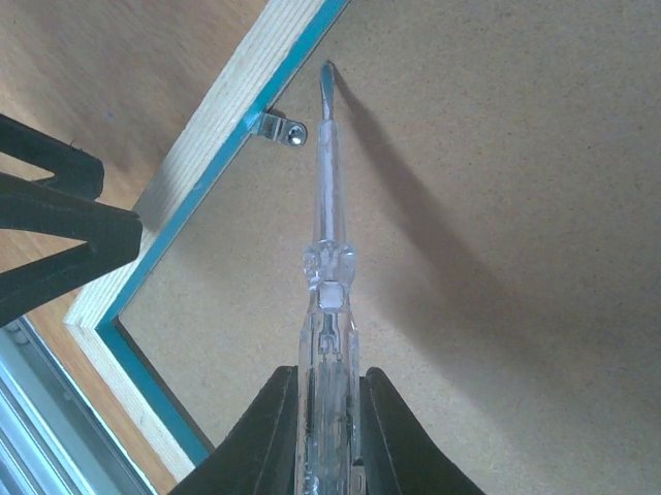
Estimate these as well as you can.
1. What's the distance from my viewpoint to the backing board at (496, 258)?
116 mm.
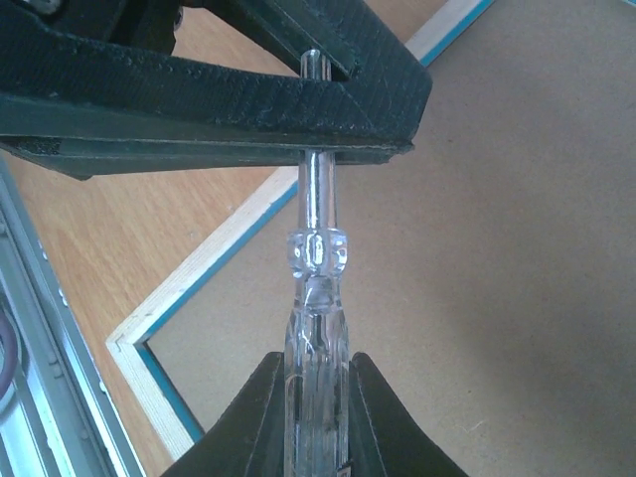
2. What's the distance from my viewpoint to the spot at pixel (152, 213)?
252 mm.
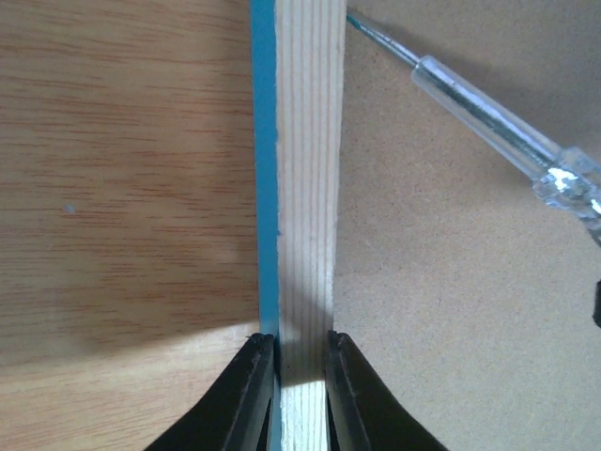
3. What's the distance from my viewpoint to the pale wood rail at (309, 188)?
77 mm.
